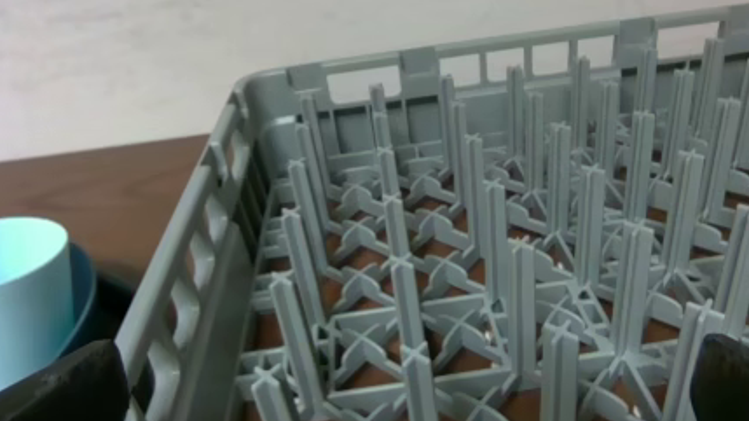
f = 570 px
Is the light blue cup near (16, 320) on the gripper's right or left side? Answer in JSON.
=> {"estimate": "left"}
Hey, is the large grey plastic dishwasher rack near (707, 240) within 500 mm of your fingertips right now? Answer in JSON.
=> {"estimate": true}
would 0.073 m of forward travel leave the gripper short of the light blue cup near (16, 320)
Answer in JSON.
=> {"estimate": true}
